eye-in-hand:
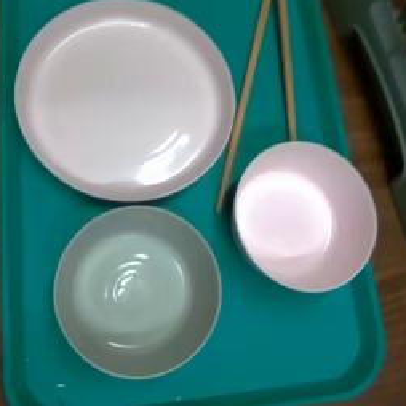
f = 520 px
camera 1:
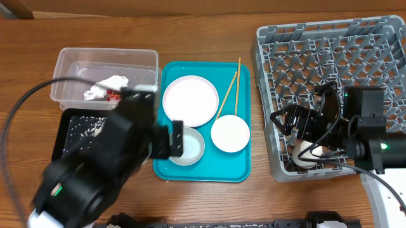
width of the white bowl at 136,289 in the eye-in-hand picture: 0.121 meters
